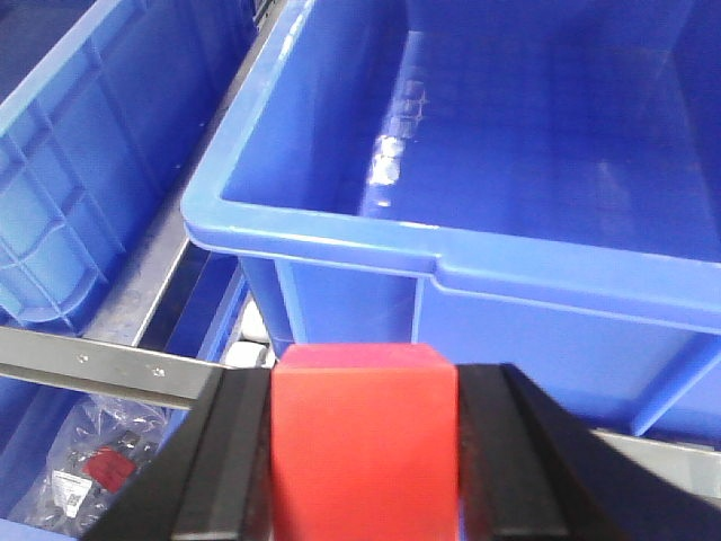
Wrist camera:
Tell me the distance from the viewpoint to the solid red cube at <363, 417>. In m, please. Return JSON.
Answer: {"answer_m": 0.096}
Tell me the distance from the viewpoint to the large blue plastic crate at <484, 135>. In m, please. Return JSON.
Answer: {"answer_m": 0.529}
Tell me the distance from the viewpoint to point <427, 275>. In m, please. Return JSON.
Answer: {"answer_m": 0.234}
Tell me the distance from the viewpoint to point <527, 242>. In m, please. Return JSON.
Answer: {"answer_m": 0.230}
Tell me the distance from the viewpoint to point <335, 230>. In m, please. Return JSON.
Answer: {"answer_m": 0.238}
